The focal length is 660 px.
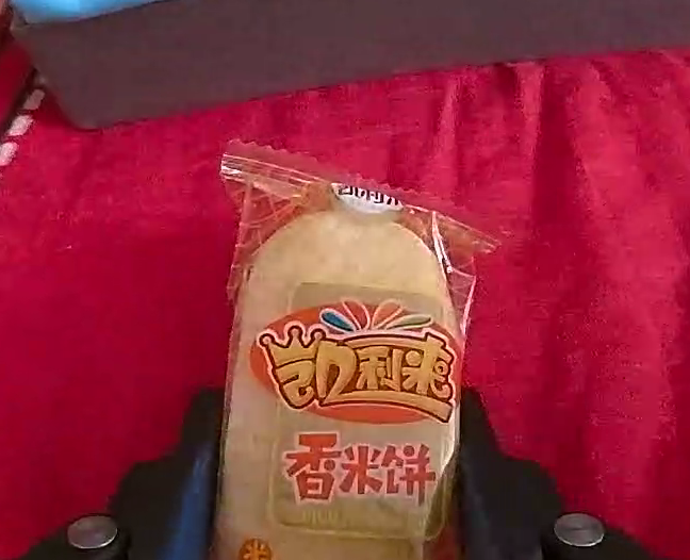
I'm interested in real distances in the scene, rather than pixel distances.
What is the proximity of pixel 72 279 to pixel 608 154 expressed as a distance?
0.414 ft

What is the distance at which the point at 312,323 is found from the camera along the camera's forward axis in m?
0.107

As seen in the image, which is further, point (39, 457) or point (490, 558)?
point (39, 457)

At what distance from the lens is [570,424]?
12.2 cm

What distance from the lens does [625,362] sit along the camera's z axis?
12.6 centimetres

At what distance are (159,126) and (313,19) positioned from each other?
47mm

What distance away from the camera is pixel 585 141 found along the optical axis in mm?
148

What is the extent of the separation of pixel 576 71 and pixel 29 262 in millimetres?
142

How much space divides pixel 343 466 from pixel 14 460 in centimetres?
7.1

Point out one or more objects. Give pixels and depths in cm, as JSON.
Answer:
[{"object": "red floral bedspread", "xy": [673, 187], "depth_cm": 14.1}, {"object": "grey tray", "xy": [459, 18], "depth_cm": 14.1}]

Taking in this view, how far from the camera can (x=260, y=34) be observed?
0.135 meters

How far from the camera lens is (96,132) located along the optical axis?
0.151m

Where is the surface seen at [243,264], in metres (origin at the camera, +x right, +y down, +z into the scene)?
(-0.018, -0.003, 0.114)

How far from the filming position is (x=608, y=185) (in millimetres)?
142

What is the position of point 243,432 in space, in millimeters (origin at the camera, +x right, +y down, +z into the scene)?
(-16, 24, 100)

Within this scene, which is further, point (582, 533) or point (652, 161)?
point (652, 161)

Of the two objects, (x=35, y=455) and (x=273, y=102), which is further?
(x=273, y=102)

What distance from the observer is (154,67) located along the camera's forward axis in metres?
0.137
